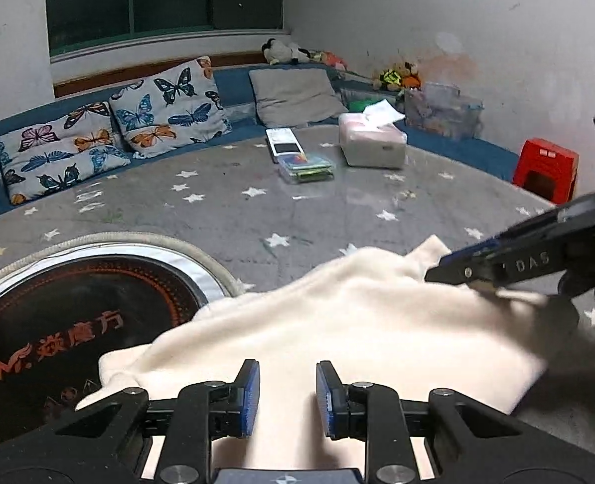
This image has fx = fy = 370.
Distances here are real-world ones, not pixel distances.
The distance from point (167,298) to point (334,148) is four hundred eighteen millimetres.
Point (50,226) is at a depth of three hundred seventy-seven millimetres.
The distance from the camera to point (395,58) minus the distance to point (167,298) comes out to two thousand forty-five millimetres.
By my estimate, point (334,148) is six hundred four millimetres from the camera.
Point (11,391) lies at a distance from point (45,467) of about two hundred seven millimetres.
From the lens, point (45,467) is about forty-six millimetres away.
